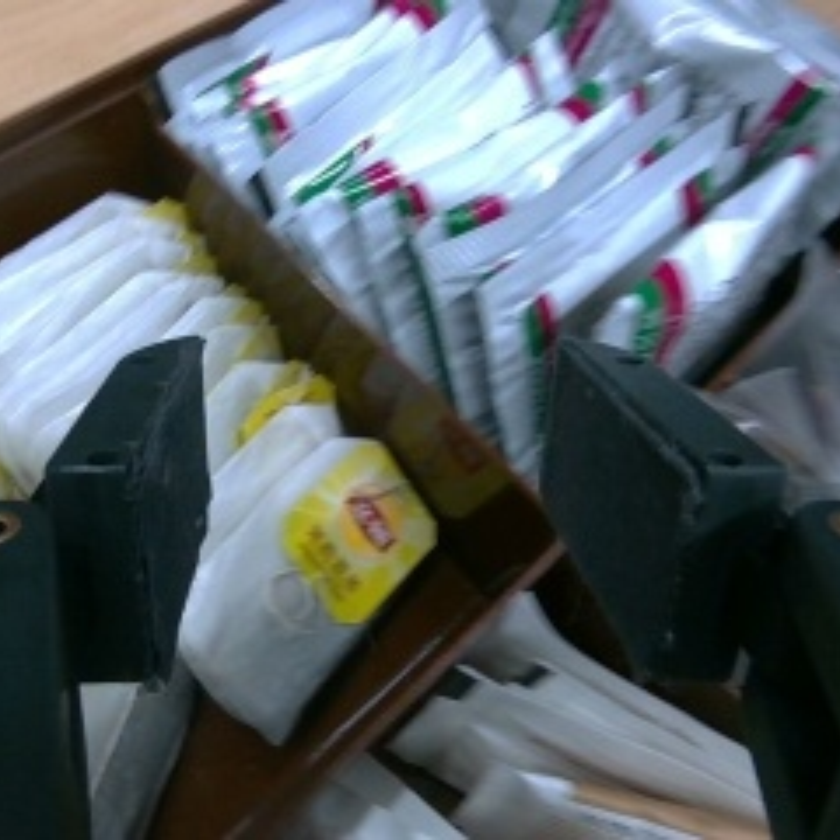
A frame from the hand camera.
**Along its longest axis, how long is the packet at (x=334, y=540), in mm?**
59 millimetres

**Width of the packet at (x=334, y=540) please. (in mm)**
31 millimetres

